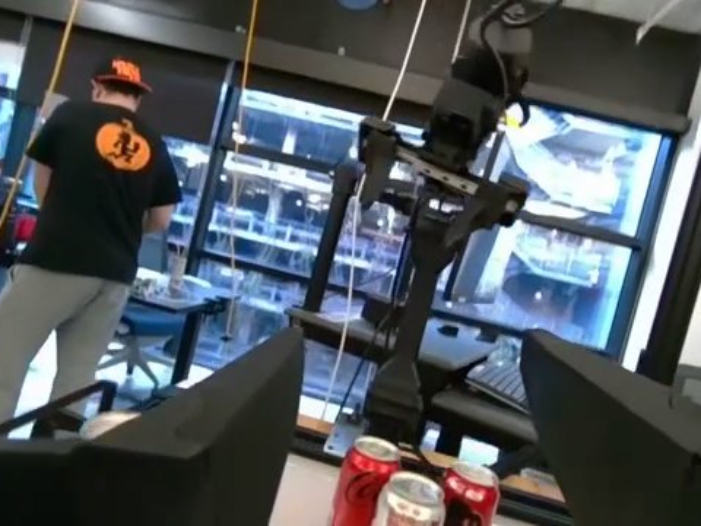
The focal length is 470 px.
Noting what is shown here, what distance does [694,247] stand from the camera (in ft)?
2.17

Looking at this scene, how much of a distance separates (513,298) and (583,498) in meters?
3.29

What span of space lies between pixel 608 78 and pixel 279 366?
3551mm

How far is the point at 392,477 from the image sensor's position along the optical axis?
484mm

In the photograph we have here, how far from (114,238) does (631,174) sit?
3060 millimetres

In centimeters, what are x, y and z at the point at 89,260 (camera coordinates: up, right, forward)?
(0.7, -85.7, 155.5)

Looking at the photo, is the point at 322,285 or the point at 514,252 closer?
the point at 322,285

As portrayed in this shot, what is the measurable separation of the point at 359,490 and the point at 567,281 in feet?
9.94

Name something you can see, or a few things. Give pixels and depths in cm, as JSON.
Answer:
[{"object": "person", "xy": [76, 250], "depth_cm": 153.3}]

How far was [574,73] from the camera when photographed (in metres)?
3.00

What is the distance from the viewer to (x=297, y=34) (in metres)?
3.20

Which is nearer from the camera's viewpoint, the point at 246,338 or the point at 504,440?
the point at 504,440

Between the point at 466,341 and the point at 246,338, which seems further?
the point at 246,338

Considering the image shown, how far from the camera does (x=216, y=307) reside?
224.0cm

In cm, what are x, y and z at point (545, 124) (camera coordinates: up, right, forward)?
(90.6, 128.0, 308.6)

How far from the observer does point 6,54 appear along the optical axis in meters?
3.24

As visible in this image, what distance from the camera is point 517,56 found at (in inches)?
18.00

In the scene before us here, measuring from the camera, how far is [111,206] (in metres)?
1.57
